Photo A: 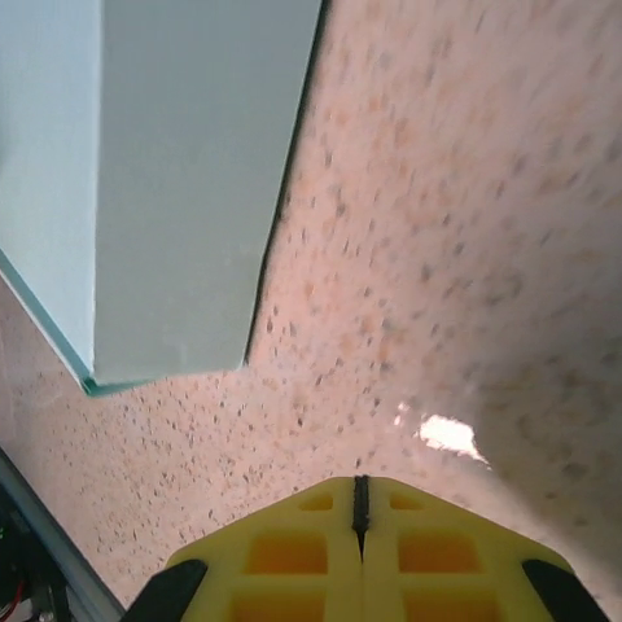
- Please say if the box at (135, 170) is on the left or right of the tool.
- left
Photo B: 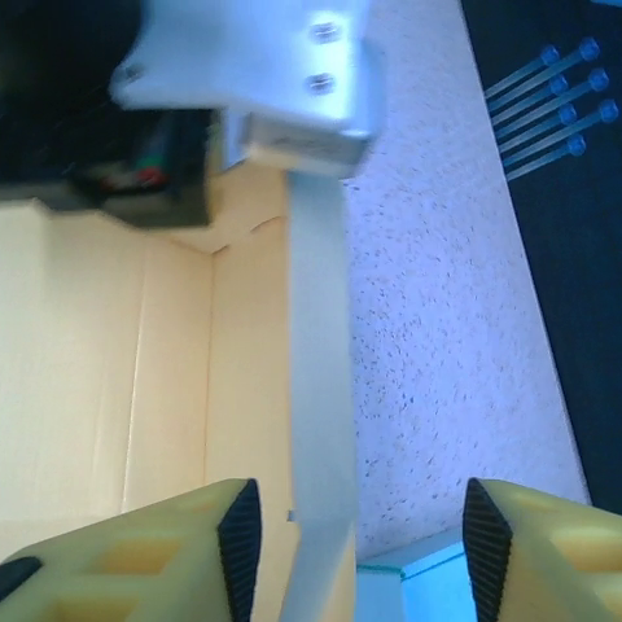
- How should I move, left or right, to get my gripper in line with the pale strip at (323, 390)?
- left
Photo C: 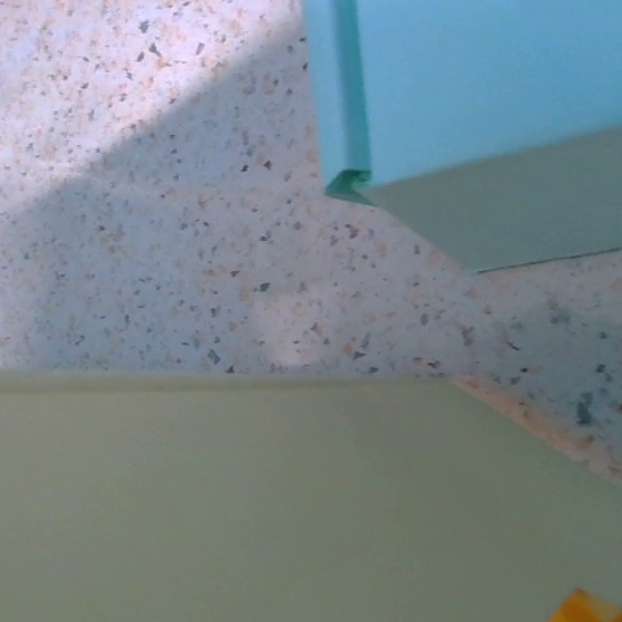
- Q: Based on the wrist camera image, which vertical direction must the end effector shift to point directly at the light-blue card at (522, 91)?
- up
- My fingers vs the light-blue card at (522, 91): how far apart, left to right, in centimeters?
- 1.6 centimeters to the right
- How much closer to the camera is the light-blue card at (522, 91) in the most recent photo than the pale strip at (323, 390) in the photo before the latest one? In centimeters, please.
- 14.4 centimeters
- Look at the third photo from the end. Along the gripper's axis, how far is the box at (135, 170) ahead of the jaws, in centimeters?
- about 3.7 centimeters
